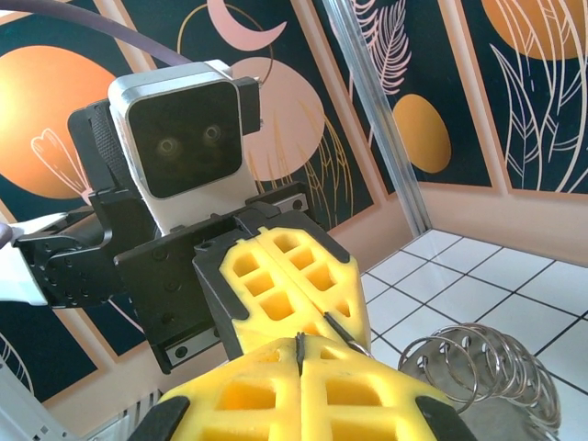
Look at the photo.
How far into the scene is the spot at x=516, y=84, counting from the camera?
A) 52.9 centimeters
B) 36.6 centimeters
A
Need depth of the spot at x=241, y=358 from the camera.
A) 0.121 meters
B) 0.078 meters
B
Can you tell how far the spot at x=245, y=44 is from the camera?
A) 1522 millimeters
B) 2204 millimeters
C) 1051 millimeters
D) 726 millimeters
D
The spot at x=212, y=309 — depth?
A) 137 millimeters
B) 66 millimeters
A
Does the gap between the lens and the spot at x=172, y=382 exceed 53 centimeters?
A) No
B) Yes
B
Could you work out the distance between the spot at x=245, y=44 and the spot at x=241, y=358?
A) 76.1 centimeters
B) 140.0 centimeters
A
